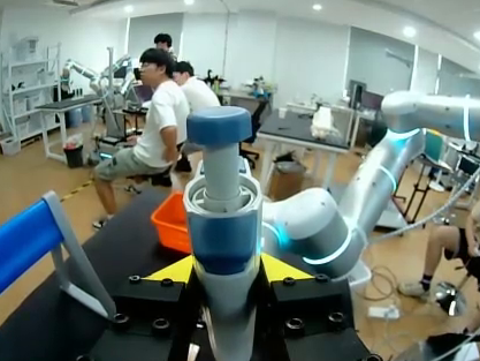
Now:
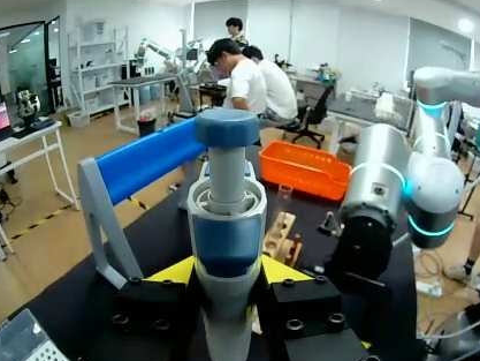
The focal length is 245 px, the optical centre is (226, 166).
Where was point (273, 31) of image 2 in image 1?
[208, 45]
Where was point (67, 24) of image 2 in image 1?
[1, 42]
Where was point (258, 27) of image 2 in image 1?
[192, 41]
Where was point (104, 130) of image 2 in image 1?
[35, 158]
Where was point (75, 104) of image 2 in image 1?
[7, 129]
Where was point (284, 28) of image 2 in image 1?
[219, 42]
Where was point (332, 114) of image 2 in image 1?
[263, 136]
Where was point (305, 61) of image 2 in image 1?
[239, 76]
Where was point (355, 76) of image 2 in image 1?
[291, 89]
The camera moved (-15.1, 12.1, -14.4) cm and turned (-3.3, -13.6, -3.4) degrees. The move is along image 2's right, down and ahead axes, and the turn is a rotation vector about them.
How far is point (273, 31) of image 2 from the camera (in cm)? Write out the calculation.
In image 1: (208, 45)
Lens distortion: too large to triangulate
Depth by eye ~ 479.4 cm
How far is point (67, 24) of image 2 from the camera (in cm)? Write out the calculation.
In image 1: (1, 42)
Lens distortion: too large to triangulate
Depth by eye ~ 324.0 cm
